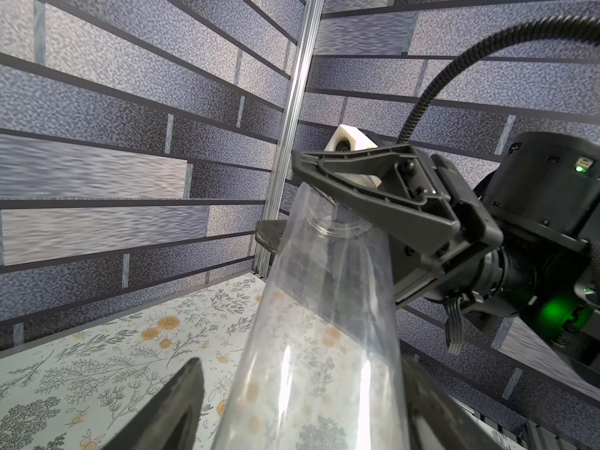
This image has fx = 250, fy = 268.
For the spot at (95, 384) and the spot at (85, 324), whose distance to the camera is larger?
the spot at (85, 324)
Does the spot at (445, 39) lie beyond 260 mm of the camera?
yes
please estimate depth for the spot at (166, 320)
507 mm
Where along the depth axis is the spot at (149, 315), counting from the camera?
506 mm
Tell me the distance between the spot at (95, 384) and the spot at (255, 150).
563 mm
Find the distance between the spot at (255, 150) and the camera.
705 mm
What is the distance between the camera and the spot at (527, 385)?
506 mm
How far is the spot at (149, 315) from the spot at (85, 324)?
103 mm
